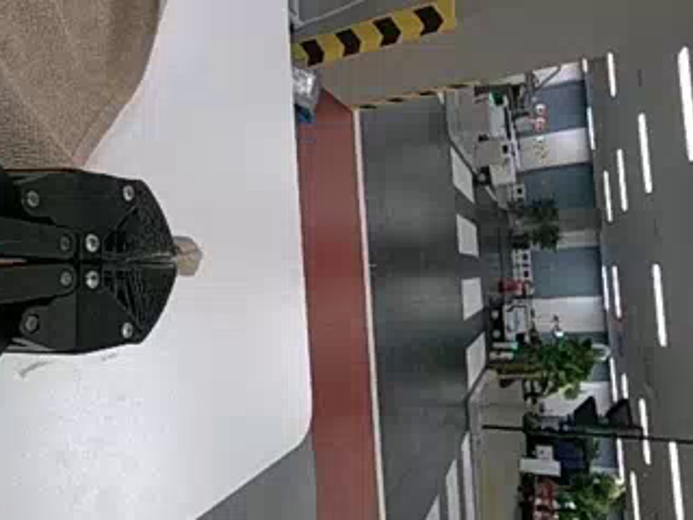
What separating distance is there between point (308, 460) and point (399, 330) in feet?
5.612

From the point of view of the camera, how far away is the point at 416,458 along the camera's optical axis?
388.8 centimetres

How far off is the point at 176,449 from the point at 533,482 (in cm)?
1267.2

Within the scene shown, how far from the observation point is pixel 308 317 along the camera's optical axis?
2.361m

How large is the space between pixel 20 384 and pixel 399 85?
8.652ft

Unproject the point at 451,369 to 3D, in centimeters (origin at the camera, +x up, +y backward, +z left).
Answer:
(-124.6, -539.3, -119.2)

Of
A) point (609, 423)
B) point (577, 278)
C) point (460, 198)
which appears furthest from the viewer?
point (577, 278)

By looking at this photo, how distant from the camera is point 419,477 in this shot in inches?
152.64

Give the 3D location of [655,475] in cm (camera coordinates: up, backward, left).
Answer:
(-371.9, -822.1, -531.8)

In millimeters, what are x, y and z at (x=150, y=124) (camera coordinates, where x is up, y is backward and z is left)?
(105, -358, 152)

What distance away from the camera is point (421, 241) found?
4.604 meters

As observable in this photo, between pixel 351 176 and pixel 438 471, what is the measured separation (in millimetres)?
3037

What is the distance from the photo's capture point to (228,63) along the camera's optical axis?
44.9 cm

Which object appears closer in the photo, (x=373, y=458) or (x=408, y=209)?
(x=373, y=458)

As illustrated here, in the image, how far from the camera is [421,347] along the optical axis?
14.066 feet

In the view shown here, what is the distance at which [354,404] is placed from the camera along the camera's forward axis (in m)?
2.812

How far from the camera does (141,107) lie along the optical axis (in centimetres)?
35.1

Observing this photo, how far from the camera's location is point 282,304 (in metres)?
0.506

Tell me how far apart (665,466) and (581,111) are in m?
9.279

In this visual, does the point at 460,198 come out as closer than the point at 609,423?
No

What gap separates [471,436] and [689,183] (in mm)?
4004

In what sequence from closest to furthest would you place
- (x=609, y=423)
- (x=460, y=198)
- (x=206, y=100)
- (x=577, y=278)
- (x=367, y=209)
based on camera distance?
1. (x=206, y=100)
2. (x=367, y=209)
3. (x=609, y=423)
4. (x=460, y=198)
5. (x=577, y=278)

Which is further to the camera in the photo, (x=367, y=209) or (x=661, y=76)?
(x=661, y=76)
